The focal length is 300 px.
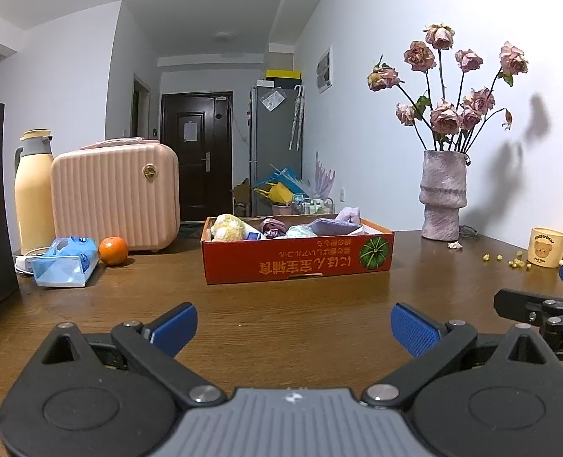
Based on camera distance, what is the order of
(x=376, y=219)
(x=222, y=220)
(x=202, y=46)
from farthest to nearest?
1. (x=202, y=46)
2. (x=376, y=219)
3. (x=222, y=220)

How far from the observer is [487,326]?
1.006 feet

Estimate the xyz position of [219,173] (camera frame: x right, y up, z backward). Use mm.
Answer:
(-1017, 889, -4864)

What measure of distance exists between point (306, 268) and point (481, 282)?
313 millimetres

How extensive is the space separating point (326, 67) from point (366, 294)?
7.609 ft

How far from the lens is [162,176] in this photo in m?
0.597

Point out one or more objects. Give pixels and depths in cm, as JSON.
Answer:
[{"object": "mauve scrunchie", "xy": [271, 227], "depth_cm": 65.9}, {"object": "pink case", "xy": [115, 199], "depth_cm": 58.1}, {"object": "brown table", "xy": [297, 309], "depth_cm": 39.0}, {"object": "shallow red cardboard box", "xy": [297, 260], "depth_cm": 48.6}, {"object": "yellow plush", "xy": [226, 227], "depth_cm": 55.2}, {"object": "blue tissue pack", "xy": [67, 262], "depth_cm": 41.2}]

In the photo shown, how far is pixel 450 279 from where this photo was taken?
469 millimetres

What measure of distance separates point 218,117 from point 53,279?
469.9cm

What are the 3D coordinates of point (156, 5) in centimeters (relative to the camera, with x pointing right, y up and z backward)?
(-136.5, 236.4, -239.8)

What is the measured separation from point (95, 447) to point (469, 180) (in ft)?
3.542

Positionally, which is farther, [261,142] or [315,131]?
[261,142]

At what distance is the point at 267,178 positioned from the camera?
3206mm

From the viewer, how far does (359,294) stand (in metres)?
0.434

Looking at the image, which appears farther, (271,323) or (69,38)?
(69,38)

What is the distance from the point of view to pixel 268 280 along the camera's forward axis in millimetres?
487

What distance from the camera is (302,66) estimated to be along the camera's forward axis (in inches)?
122.75

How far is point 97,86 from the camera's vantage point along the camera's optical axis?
2282mm
